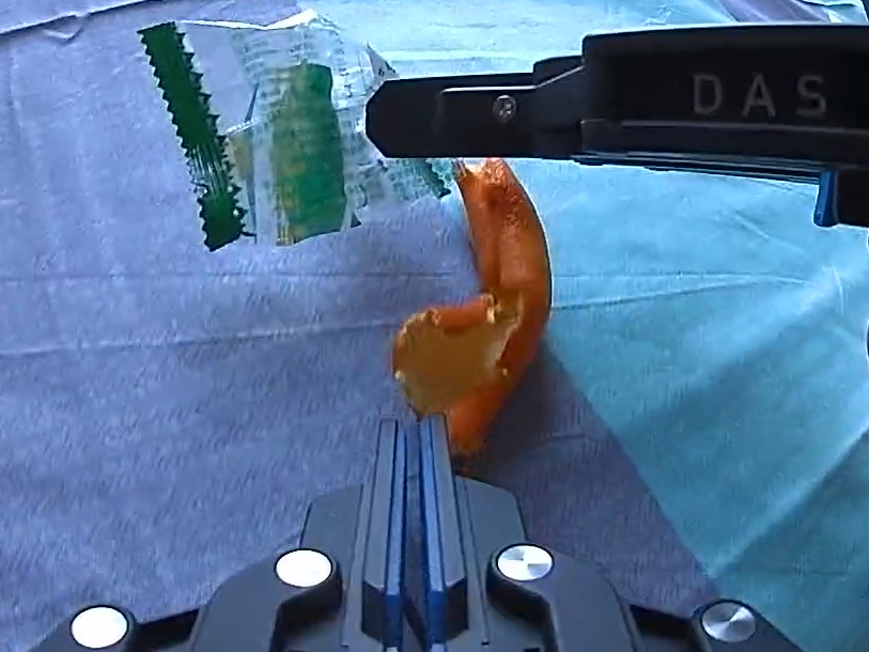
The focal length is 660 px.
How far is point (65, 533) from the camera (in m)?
0.107
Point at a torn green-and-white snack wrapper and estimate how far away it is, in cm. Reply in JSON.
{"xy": [266, 106], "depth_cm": 14.4}
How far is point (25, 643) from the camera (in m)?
0.091
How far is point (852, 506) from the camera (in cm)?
14.4
